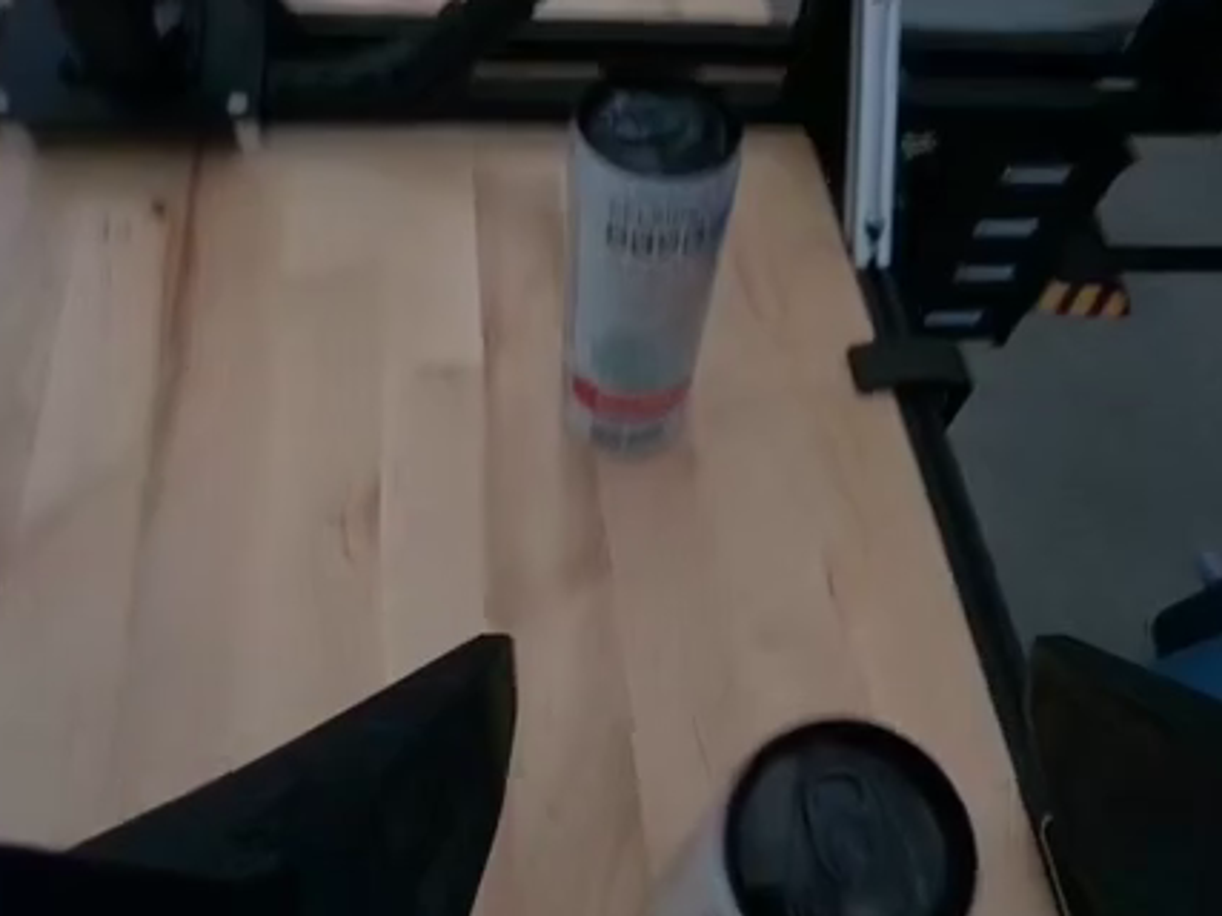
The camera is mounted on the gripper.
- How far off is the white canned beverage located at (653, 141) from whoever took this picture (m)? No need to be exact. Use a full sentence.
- The estimated depth of the white canned beverage located at (653, 141) from the camera is 0.29 meters.
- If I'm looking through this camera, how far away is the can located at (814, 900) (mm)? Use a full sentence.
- The distance between the lens and the can located at (814, 900) is 183 millimeters.
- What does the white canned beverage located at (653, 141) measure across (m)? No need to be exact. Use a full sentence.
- From the image, the width of the white canned beverage located at (653, 141) is estimated at 0.05 meters.
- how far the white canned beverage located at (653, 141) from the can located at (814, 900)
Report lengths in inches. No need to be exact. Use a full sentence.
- Taking depth into account, the white canned beverage located at (653, 141) and the can located at (814, 900) are 9 inches apart.
